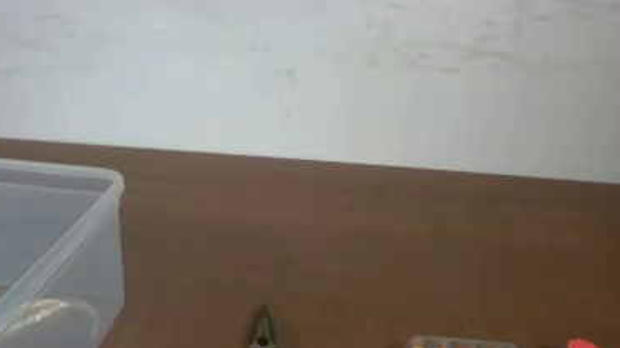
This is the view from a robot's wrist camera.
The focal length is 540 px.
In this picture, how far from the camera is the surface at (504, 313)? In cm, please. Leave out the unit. 39.2
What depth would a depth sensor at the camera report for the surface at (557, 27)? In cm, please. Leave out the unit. 55.1
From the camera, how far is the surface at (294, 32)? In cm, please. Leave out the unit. 57.8
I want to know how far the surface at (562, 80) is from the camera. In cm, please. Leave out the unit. 57.3
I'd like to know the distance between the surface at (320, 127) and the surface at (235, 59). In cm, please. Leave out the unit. 12.0
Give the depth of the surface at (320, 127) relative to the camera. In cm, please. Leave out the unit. 62.0
